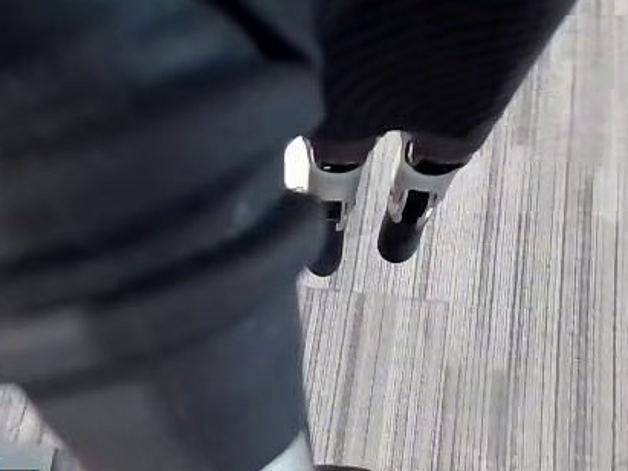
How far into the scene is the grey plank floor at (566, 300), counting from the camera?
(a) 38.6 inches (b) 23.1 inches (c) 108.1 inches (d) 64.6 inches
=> b
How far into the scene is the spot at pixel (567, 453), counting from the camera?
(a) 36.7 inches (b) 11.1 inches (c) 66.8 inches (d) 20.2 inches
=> d
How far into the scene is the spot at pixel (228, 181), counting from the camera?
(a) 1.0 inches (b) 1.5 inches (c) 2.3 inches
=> c
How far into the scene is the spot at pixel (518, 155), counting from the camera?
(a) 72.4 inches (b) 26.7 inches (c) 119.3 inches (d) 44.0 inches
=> b
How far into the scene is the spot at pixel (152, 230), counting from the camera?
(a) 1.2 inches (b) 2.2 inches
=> b
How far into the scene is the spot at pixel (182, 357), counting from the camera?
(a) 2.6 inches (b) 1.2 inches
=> a
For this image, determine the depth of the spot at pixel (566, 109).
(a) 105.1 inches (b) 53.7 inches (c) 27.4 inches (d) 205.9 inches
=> c
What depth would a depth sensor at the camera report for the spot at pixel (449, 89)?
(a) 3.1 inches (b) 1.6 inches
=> a
